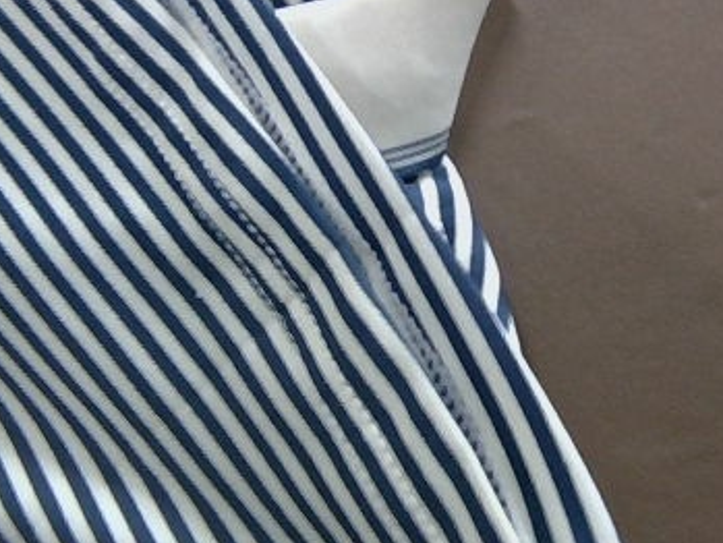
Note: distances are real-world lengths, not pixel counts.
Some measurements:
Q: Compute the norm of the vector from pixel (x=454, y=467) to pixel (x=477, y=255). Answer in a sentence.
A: It's about 45 millimeters.
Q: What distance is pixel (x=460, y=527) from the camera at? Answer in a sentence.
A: The camera is 163 millimeters from pixel (x=460, y=527).
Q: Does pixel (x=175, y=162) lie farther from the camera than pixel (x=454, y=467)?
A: yes
